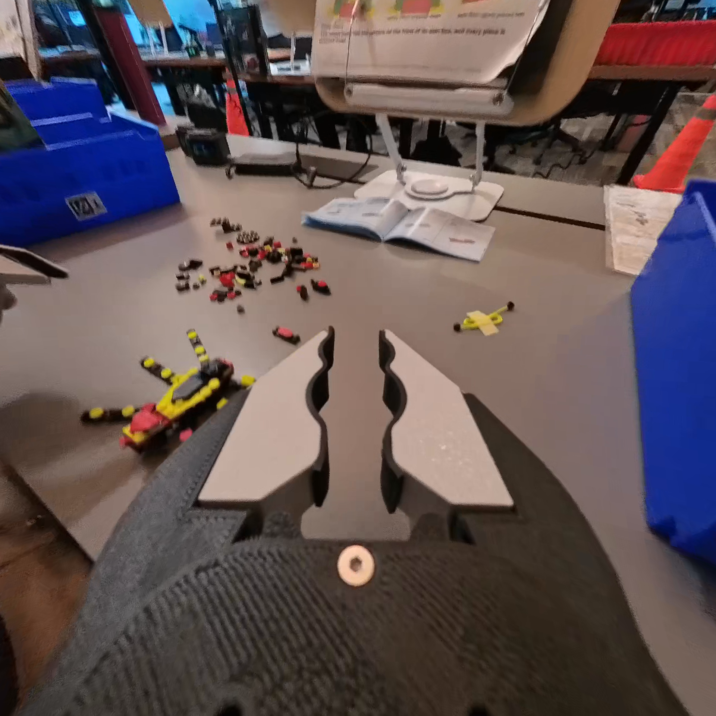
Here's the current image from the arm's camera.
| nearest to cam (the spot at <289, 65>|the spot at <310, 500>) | The spot at <310, 500> |
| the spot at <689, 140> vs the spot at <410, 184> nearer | The spot at <410, 184> |
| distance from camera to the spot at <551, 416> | 8.8 inches |
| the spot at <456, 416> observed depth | 3.3 inches |
